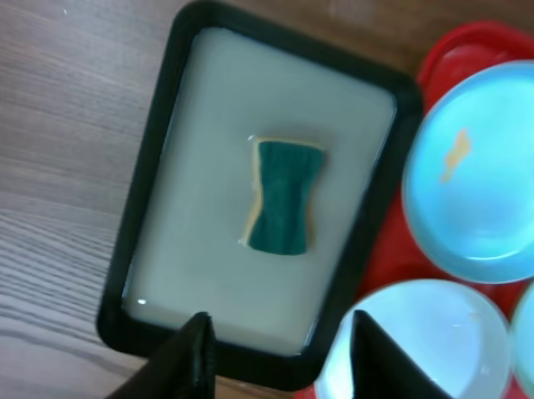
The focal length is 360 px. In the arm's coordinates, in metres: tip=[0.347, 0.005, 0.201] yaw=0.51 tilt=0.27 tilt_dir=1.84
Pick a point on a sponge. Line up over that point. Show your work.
Sponge: at (288, 161)
Where the gripper would land: (265, 200)
Gap right in the picture ≈ 0.017 m
Gap up in the picture ≈ 0.030 m
Picture right, in the arm's axes = (cos(yaw), sin(yaw)) = (cos(0.51), sin(0.51)) = (0.873, 0.488)
Picture up, in the arm's axes = (-sin(yaw), cos(yaw)) = (-0.488, 0.873)
Move = gap right × picture right + gap up × picture up = 0.017 × (0.873, 0.488) + 0.030 × (-0.488, 0.873) = (0.000, 0.034) m
Goal = tip + move = (0.347, 0.005) + (0.000, 0.034) = (0.347, 0.039) m
Length of the move = √(0.000² + 0.034²) = 0.034 m
Already lined up (within 0.02 m)? 0.034 ≥ 0.02, so no
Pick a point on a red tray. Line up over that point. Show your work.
Red tray: at (481, 45)
Where the gripper would land: (265, 200)
Gap right in the picture ≈ 0.173 m
Gap up in the picture ≈ 0.122 m
Picture right, in the arm's axes = (cos(yaw), sin(yaw)) = (cos(0.51), sin(0.51)) = (0.873, 0.488)
Picture up, in the arm's axes = (-sin(yaw), cos(yaw)) = (-0.488, 0.873)
Move = gap right × picture right + gap up × picture up = 0.173 × (0.873, 0.488) + 0.122 × (-0.488, 0.873) = (0.091, 0.191) m
Goal = tip + move = (0.347, 0.005) + (0.091, 0.191) = (0.438, 0.196) m
Length of the move = √(0.091² + 0.191²) = 0.212 m
Already lined up (within 0.02 m)? 0.212 ≥ 0.02, so no
